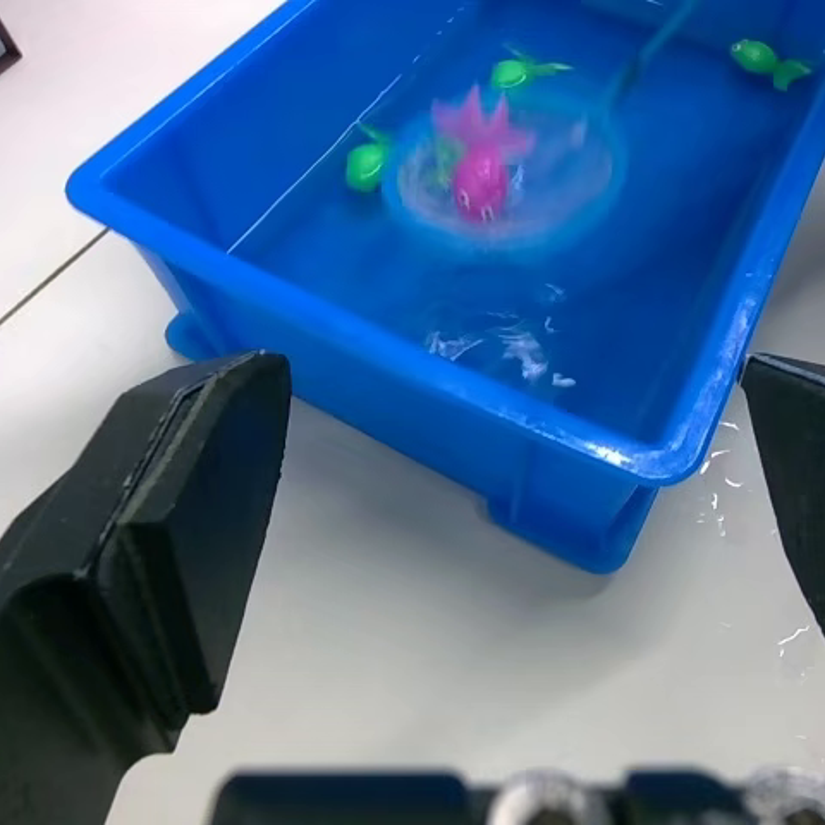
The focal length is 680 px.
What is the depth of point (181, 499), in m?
0.060
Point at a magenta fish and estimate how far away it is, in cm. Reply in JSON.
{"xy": [492, 145], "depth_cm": 26.7}
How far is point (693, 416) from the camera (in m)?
0.161
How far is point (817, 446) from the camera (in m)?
0.079
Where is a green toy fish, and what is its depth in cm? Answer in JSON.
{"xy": [751, 55], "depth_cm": 30.2}
